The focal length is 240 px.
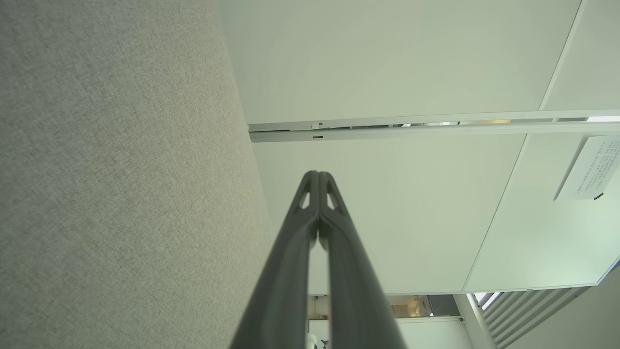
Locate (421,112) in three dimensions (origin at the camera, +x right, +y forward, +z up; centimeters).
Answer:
(31.2, 65.6, 15.1)

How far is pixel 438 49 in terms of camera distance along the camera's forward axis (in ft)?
1.892

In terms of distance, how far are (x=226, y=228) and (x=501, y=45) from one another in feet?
2.463

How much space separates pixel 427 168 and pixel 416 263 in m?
0.489

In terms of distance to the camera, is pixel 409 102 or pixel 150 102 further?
pixel 409 102

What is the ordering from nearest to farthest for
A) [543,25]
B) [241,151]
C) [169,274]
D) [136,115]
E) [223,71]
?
[136,115]
[169,274]
[223,71]
[241,151]
[543,25]

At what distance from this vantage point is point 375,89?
2.062 ft

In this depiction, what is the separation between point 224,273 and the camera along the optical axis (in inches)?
12.46

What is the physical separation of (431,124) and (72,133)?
0.748 m

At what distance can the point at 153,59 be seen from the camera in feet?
0.650

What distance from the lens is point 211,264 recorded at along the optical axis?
28.3 centimetres

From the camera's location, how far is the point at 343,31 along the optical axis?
1.863 ft

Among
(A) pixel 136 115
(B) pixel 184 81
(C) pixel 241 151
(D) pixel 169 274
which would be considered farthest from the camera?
(C) pixel 241 151

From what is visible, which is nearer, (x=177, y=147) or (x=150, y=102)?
(x=150, y=102)

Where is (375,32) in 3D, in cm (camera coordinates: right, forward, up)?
(15.7, 56.3, 32.4)

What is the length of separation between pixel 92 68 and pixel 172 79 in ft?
0.260

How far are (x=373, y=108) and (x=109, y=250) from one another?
630 millimetres

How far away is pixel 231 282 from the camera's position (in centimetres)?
33.4

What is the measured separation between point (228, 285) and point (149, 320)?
14.1 centimetres

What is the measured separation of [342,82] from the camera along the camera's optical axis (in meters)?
0.628

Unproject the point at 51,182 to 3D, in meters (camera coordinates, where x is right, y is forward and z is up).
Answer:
(-0.145, 0.124, -0.009)

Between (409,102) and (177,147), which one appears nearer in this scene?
(177,147)

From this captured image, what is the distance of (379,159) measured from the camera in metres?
0.752
